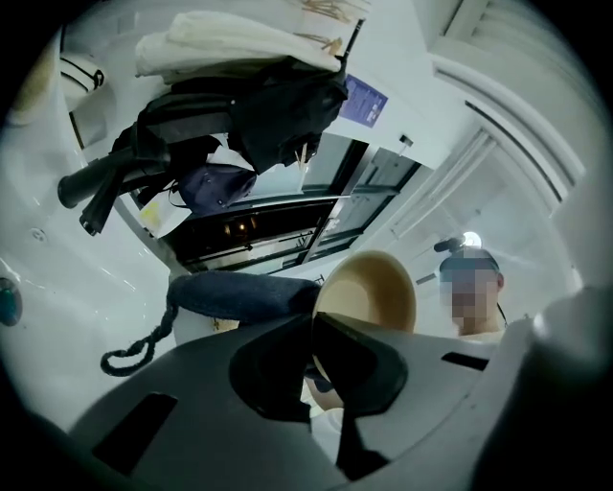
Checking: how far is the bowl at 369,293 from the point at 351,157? Roughly 200.3 centimetres
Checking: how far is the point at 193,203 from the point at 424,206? Roughly 390.7 centimetres
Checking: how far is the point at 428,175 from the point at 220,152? Roughly 345.4 centimetres
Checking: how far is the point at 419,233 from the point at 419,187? Roughly 125.1 centimetres
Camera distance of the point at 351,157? Roughly 169.8 centimetres
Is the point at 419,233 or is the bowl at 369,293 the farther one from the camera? The point at 419,233
